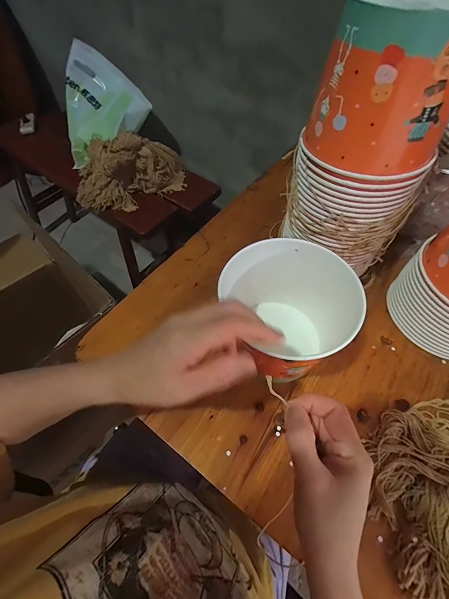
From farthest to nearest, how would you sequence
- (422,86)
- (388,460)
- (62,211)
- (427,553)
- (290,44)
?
1. (62,211)
2. (290,44)
3. (388,460)
4. (427,553)
5. (422,86)

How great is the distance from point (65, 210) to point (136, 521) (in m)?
1.682

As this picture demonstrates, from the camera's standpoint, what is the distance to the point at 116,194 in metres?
0.880

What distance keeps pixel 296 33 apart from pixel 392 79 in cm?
62.3

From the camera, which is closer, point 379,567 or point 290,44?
point 379,567

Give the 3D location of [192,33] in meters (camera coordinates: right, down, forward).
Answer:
(-0.089, -0.732, 0.764)

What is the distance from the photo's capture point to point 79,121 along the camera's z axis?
3.085 feet

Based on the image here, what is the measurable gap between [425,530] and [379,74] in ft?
1.488

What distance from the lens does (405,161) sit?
1.004 feet

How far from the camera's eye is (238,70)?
79.8 centimetres

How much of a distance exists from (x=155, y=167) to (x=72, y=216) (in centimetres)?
98.9

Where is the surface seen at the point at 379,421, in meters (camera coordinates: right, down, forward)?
(0.203, 0.159, 0.363)

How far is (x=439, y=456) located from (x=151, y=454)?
1.322 feet

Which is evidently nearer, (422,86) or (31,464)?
(422,86)

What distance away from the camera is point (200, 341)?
0.207m

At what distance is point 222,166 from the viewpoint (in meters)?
1.001

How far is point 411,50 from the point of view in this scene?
0.236 meters

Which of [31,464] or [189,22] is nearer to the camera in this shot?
[31,464]

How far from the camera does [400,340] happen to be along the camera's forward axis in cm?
42.5

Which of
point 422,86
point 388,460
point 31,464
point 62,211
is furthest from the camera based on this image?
point 62,211

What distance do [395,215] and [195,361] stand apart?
1.096 ft

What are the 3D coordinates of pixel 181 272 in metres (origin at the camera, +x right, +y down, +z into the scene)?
(-0.080, -0.051, 0.519)

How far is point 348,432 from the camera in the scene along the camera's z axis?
21.7 cm
